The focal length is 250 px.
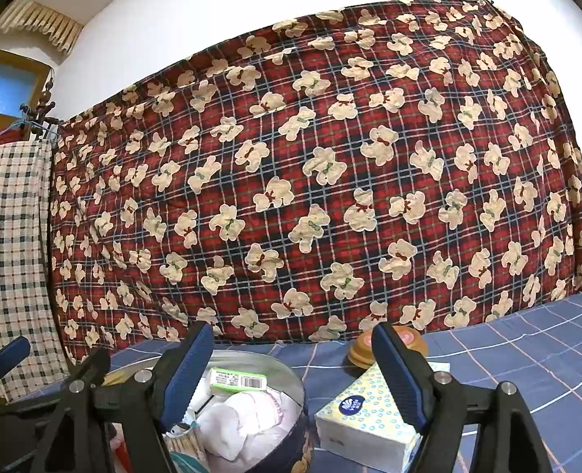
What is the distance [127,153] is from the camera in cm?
56.0

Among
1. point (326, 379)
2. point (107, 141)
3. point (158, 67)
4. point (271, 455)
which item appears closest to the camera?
point (271, 455)

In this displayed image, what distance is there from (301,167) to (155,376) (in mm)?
418

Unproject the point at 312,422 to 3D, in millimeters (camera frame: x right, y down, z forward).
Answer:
(24, 207, 228)

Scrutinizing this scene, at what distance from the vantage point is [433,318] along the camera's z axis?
42.1cm

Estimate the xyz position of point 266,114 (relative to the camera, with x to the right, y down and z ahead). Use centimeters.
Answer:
(-5.0, -25.4, 48.3)

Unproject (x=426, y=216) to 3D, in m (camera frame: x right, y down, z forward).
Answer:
(0.245, -0.039, 0.413)

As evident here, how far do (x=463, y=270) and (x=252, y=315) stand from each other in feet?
1.40

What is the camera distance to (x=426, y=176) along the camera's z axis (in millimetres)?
411

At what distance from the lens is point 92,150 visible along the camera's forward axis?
58.8 centimetres

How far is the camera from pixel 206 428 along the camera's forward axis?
158mm

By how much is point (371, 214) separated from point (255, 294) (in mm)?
257

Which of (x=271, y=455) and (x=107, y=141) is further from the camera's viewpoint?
(x=107, y=141)

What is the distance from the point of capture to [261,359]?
297 millimetres

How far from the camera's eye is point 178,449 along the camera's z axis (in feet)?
0.41

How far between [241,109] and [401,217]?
394 millimetres

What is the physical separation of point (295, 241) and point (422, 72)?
0.44m

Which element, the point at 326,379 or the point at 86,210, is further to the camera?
the point at 86,210

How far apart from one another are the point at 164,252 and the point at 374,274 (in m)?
0.44

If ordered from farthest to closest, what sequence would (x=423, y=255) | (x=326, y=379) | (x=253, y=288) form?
(x=253, y=288)
(x=423, y=255)
(x=326, y=379)

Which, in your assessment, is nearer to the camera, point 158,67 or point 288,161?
point 288,161

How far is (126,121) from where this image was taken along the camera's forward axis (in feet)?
1.79

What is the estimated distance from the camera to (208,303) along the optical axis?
0.49 meters
